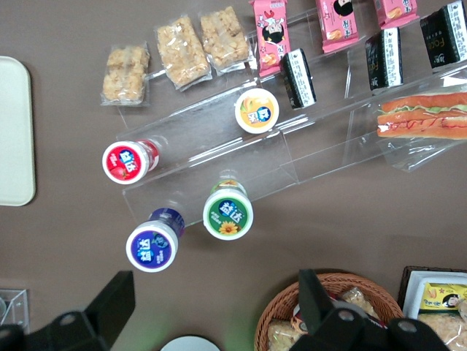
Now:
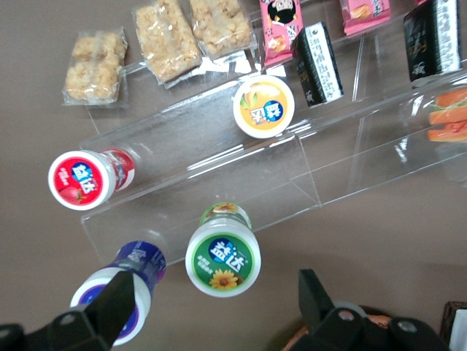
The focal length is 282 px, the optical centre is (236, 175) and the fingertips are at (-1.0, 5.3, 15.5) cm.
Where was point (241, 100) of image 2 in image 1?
[241, 106]
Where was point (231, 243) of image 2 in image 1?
[233, 203]
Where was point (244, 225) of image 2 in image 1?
[242, 193]
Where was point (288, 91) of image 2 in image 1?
[274, 100]
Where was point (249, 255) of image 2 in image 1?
[245, 212]
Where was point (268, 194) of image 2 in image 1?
[260, 174]
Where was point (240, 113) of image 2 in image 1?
[240, 115]
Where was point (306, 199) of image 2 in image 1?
[288, 179]
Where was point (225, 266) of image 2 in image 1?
[229, 219]
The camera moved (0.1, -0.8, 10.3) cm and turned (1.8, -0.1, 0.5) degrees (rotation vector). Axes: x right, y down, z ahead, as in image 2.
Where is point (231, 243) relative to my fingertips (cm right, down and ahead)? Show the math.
Match in image 1: (233, 203)
Lens distortion: small
Corrected for the turn = (233, 203) rotated by (-1.8, 0.1, -0.5) degrees = (234, 212)
Disparity in y = 212 - 243 = -31 px
Pixels from centre = 212 - 175 = 37 px
Depth = (focal length * move down - pixels from centre * move ahead) / disparity = (282 * (-0.8) - 37 * 10.3) / (-31) = (-225.6 - 381.1) / (-31) = -606.7 / (-31) = 19.6 cm
Right of the camera = (x - centre x) * depth / focal length = (231 - 236) * 19.6 / 282 = -0.3 cm
Down from the camera = (y - centre y) * depth / focal length = (243 - 175) * 19.6 / 282 = 4.7 cm
From the fingertips = (right, down, depth) - fingertips = (-0.3, 4.7, 19.6) - (-1.0, 5.3, 15.5) = (0.7, -0.6, 4.1) cm
Between the fingers? no
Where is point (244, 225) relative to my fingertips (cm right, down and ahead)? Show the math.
Match in image 1: (242, 193)
Lens distortion: small
Corrected for the turn = (242, 193) rotated by (-1.8, 0.1, -0.5) degrees = (243, 202)
Disparity in y = 202 - 225 = -23 px
Pixels from centre = 202 - 175 = 27 px
Depth = (focal length * move down - pixels from centre * move ahead) / disparity = (282 * (-0.8) - 27 * 10.3) / (-23) = (-225.6 - 278.1) / (-23) = -503.7 / (-23) = 21.9 cm
Right of the camera = (x - centre x) * depth / focal length = (244 - 236) * 21.9 / 282 = 0.6 cm
Down from the camera = (y - centre y) * depth / focal length = (225 - 175) * 21.9 / 282 = 3.9 cm
From the fingertips = (right, down, depth) - fingertips = (0.6, 3.9, 21.9) - (-1.0, 5.3, 15.5) = (1.6, -1.4, 6.4) cm
Between the fingers? no
